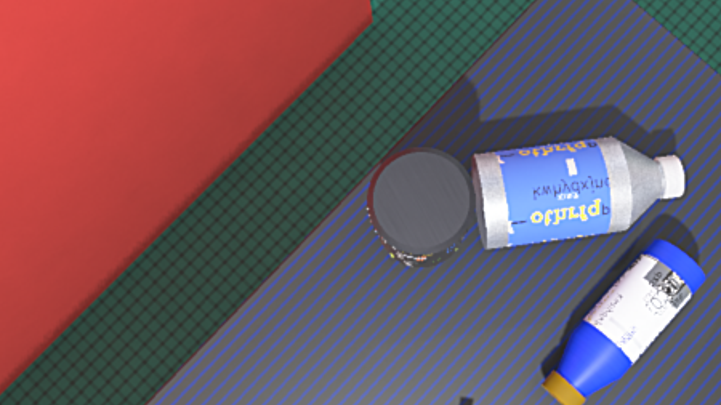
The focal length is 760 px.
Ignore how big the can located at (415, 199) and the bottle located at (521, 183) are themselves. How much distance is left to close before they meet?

1 centimeter.

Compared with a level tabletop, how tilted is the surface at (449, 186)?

0°.

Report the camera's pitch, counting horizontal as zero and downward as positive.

80°.

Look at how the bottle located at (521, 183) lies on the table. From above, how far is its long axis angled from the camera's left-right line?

7°.

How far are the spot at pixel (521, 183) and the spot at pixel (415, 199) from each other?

9 centimeters.

